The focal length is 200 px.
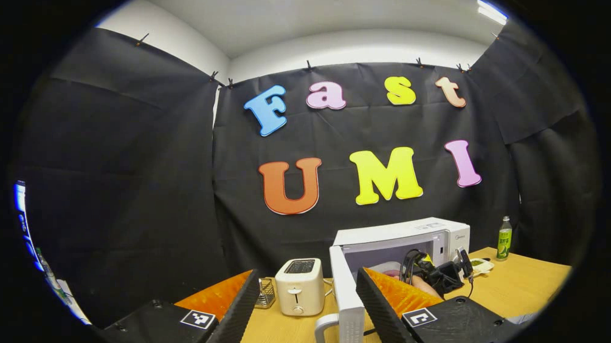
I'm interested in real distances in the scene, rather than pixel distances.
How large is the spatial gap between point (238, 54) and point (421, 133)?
7.198ft

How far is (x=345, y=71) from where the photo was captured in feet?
3.449

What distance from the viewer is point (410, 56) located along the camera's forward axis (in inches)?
41.39

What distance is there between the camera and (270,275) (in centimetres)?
83.9

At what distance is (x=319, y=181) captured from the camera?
917 mm

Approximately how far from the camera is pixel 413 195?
821 millimetres

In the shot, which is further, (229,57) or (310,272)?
(229,57)

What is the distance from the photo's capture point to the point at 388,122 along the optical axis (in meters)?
0.940

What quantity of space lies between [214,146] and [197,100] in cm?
32.7

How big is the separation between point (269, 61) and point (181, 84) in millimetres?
1184

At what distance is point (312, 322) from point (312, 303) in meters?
0.063

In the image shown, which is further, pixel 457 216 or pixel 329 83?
pixel 329 83

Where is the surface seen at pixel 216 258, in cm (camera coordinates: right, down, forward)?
(-45.2, 48.3, 80.4)

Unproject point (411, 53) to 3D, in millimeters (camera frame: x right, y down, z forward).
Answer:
(787, -1058, 1054)

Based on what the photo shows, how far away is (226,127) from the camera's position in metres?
1.044

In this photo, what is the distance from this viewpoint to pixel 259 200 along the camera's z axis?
92.0 centimetres

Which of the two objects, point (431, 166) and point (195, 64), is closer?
point (431, 166)

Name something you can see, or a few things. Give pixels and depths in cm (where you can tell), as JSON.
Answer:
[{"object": "small dish", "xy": [481, 264]}, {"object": "cream toaster", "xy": [300, 277], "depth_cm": 41.5}, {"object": "green bottle", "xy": [504, 238]}, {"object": "small wire rack", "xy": [265, 293]}, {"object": "white microwave oven", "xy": [402, 240], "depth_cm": 43.1}]
